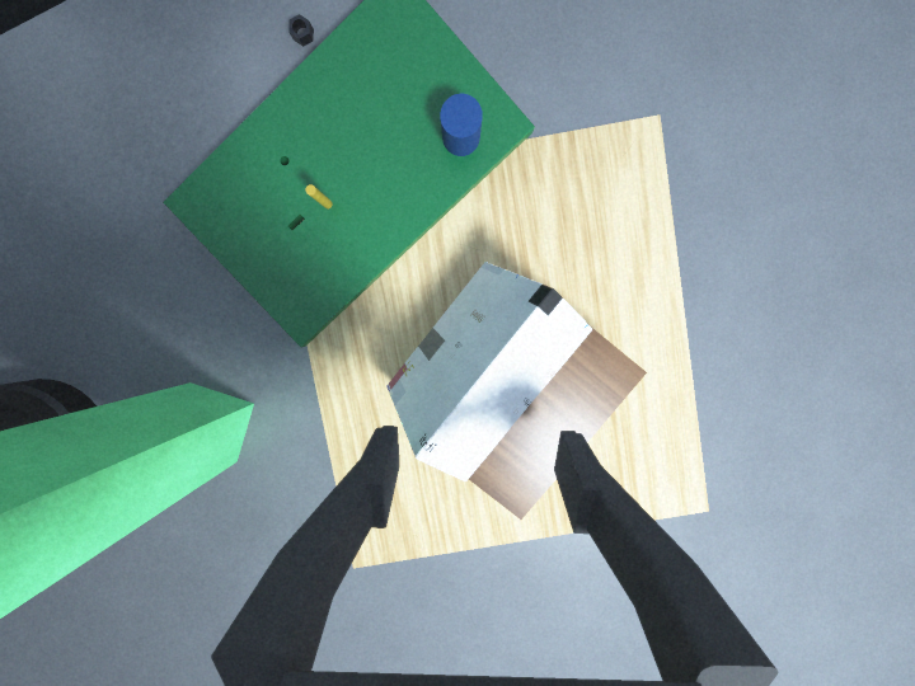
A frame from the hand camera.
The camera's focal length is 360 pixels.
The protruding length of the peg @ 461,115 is 1.0 inches.
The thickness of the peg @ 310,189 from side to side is 0.2 inches.
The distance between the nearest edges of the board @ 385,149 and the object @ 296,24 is 0.4 inches.
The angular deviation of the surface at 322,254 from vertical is 90 degrees.
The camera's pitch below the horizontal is 85 degrees.
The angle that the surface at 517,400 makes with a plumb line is 62 degrees.
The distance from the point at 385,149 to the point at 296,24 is 3.8 inches.
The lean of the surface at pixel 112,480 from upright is 0 degrees.
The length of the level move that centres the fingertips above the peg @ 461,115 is 6.8 inches.
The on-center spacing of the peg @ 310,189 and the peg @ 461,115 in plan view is 3.8 inches.
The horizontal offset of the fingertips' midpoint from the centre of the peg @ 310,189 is 6.3 inches.
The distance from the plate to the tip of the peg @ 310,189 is 1.0 inches.
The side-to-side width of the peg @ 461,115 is 0.9 inches.
